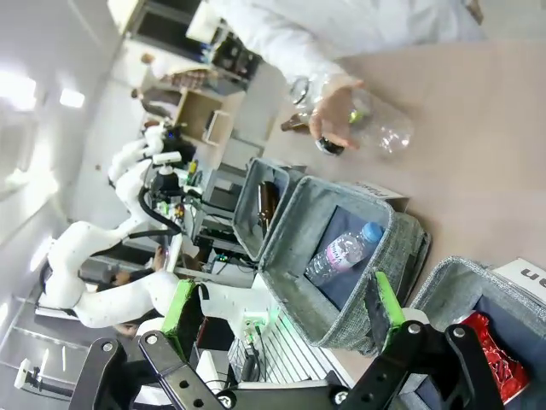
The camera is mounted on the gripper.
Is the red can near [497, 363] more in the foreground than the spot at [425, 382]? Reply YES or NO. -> YES.
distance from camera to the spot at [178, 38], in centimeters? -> 437.1 centimeters.
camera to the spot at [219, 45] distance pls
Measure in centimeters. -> 407.0 centimeters.
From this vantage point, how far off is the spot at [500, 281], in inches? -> 9.1 inches.
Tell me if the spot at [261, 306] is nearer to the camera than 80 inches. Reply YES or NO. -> YES.
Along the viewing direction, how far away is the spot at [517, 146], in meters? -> 0.304 meters.
